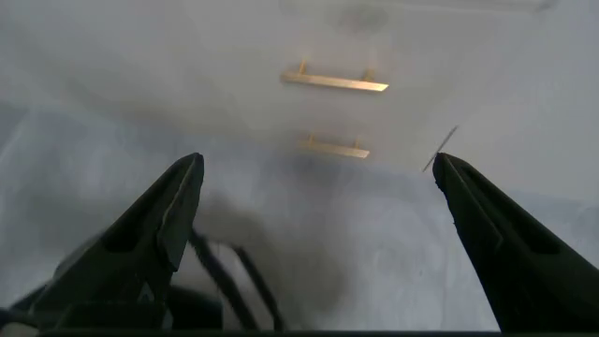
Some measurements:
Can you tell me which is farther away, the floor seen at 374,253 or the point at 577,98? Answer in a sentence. Between the floor seen at 374,253 and the point at 577,98, the one lying at greater depth is the floor seen at 374,253.
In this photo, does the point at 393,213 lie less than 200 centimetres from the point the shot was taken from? yep
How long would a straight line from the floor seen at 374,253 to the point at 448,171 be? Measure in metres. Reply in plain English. Straight-line distance, the floor seen at 374,253 to the point at 448,171: 0.63 metres.
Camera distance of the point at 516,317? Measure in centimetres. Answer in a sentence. Looking through the camera, the point at 516,317 is about 8 centimetres away.
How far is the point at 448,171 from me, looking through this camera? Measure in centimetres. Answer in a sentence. Seen from the camera, the point at 448,171 lies at a depth of 11 centimetres.
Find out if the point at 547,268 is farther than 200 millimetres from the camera nope
